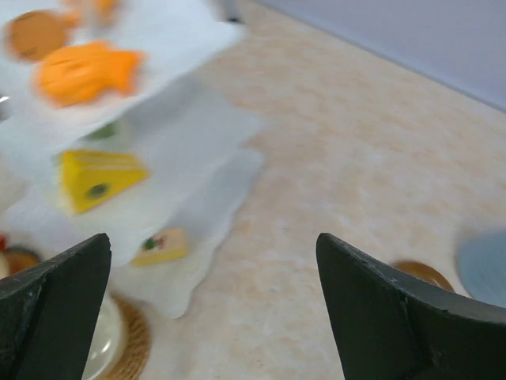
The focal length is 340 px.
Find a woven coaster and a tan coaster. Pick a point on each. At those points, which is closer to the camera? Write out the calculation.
Woven coaster: pixel (137, 328), depth ~ 38.1 cm
Tan coaster: pixel (36, 32), depth ~ 21.6 cm
Compare the depths: 21.6 < 38.1
Closer to the camera: tan coaster
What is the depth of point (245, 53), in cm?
58.6
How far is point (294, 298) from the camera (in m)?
0.418
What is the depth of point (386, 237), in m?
0.468
